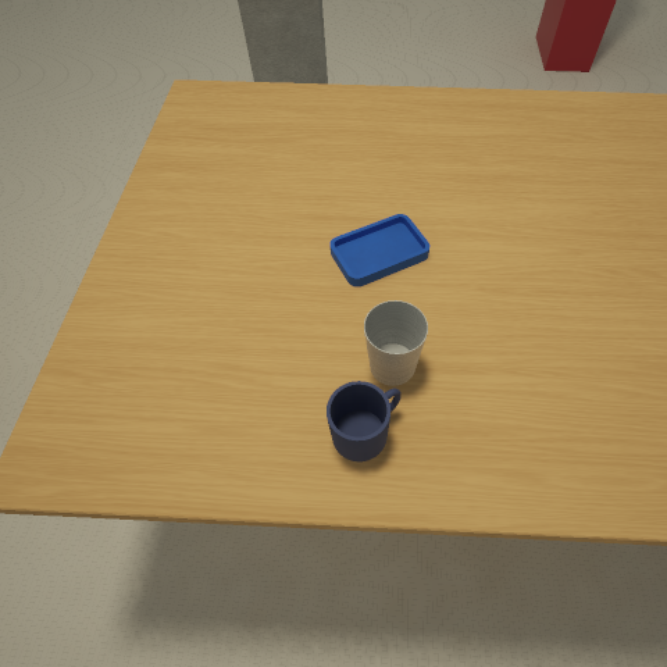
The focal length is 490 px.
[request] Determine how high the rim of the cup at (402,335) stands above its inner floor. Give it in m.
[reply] 0.102m
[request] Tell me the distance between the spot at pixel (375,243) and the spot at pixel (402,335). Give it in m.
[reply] 0.217m
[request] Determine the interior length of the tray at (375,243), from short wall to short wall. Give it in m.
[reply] 0.144m
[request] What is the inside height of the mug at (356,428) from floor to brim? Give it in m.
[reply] 0.079m
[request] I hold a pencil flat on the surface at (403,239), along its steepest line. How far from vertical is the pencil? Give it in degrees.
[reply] 89 degrees
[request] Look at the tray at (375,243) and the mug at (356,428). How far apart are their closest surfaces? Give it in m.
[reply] 0.226m
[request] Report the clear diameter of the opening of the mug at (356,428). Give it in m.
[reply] 0.073m
